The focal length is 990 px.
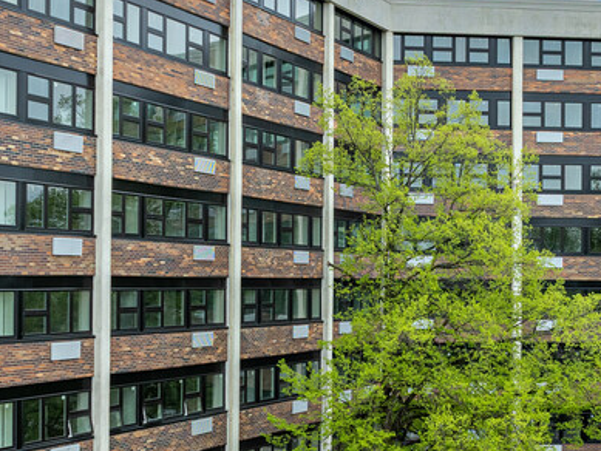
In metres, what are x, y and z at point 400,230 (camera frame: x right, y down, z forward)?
(2.47, 0.13, 23.91)

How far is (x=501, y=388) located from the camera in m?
23.0

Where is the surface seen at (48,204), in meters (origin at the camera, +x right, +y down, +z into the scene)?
(-5.00, -0.41, 20.20)

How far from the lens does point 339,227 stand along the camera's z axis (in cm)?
3120

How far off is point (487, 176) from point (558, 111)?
1153 centimetres

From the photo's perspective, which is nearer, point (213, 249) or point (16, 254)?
point (16, 254)

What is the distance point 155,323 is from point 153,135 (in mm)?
4404

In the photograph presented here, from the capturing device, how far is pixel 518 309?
25031 mm

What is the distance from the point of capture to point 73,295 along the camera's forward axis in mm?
20916

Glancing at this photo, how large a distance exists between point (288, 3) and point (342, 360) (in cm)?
1099

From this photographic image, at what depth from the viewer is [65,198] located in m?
20.6

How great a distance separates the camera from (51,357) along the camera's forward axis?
2018 cm

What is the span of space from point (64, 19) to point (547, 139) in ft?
63.7

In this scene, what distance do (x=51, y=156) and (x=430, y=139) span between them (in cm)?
902

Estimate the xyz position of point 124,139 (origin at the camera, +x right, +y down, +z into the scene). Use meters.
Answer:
(-3.86, -1.89, 22.25)

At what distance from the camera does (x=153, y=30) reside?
23.4 m

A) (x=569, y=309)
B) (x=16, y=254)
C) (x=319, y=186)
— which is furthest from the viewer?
(x=319, y=186)

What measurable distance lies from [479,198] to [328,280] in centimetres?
794

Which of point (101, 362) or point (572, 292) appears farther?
point (572, 292)

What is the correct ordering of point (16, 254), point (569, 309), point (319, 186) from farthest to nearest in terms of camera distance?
point (319, 186) > point (569, 309) > point (16, 254)

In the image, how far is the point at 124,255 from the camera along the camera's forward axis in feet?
72.7

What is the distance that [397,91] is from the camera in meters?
24.3

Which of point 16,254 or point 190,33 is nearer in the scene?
point 16,254
